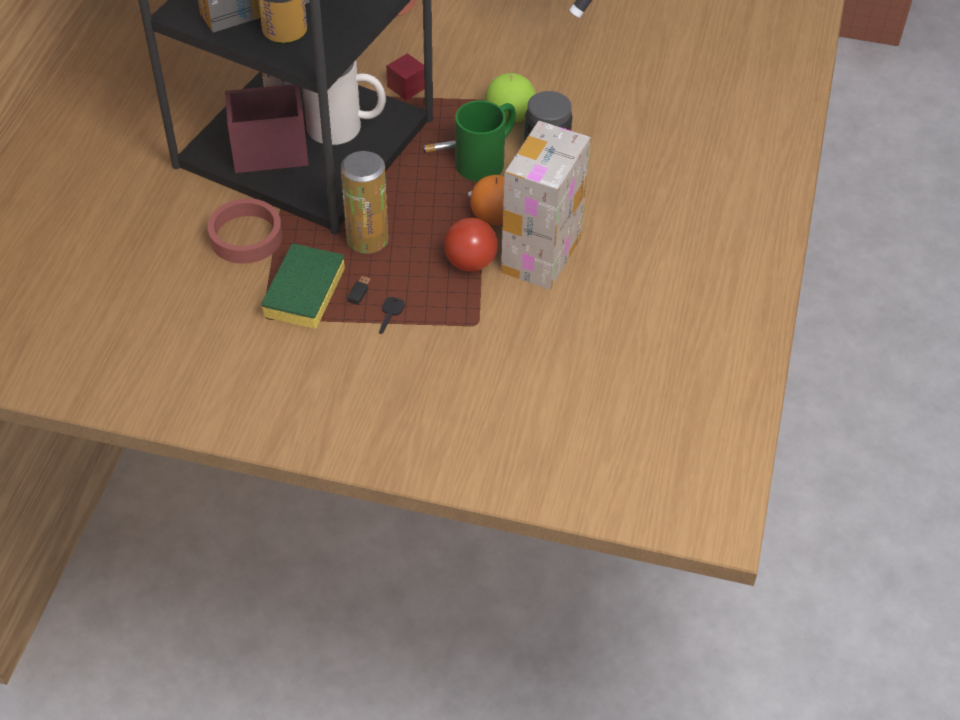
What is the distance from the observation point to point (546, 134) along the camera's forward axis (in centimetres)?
174.0

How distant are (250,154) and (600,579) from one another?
0.978 m

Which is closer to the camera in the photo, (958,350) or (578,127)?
(578,127)

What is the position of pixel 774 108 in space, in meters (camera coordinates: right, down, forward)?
(0.411, -0.351, 2.039)

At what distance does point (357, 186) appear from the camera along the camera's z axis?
5.756ft

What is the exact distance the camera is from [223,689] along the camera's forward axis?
231.3 cm

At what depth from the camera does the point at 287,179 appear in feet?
6.272

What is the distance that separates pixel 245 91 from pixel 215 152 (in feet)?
0.320

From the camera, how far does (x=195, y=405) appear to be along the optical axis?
1.697m

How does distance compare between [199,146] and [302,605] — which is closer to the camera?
[199,146]

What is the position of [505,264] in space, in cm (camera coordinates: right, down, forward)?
(3.2, -11.9, 181.9)

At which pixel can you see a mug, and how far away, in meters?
(481, 138), 1.877 meters

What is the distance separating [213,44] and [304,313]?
1.101ft

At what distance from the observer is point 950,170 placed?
3.089 m

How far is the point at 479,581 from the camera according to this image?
2.443 m

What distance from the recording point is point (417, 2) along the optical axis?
7.144 ft

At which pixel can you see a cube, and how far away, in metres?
[405, 76], 2.008 metres

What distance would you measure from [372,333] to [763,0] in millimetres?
863

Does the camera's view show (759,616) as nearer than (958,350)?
Yes
